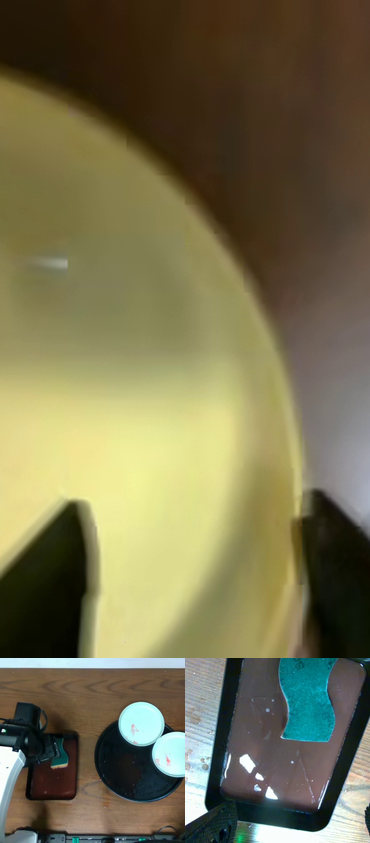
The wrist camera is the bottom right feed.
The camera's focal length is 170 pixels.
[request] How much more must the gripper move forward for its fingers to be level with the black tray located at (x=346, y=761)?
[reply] 15.5 cm
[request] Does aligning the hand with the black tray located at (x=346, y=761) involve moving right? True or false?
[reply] True
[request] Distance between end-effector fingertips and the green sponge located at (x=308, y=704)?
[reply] 15.4 cm
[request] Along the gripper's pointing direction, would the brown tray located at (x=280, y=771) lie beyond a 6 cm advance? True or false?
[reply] True
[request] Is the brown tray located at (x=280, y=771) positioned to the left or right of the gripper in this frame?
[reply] Left
